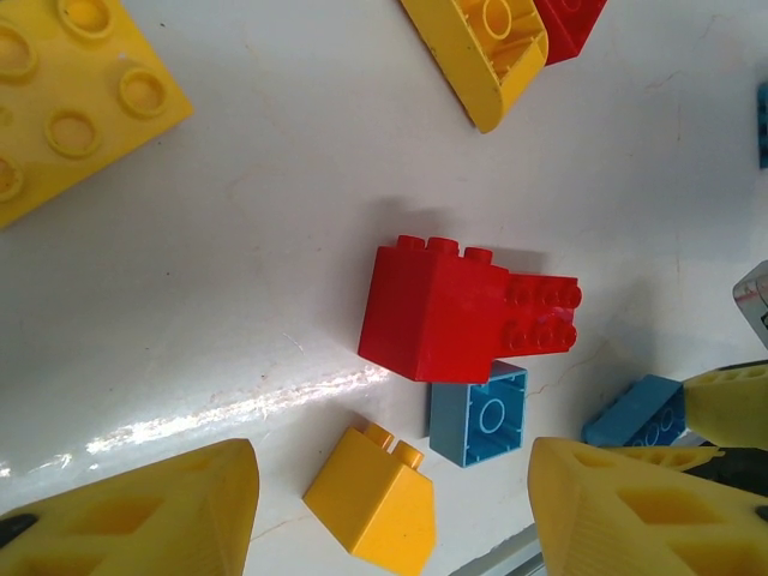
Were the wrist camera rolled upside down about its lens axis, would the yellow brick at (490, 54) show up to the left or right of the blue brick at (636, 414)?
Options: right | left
right
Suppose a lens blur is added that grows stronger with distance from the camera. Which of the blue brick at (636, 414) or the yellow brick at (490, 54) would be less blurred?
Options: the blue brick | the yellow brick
the yellow brick
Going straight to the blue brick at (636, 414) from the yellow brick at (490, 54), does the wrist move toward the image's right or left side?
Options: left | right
right
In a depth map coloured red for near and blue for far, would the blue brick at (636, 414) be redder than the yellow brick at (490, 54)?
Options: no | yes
no
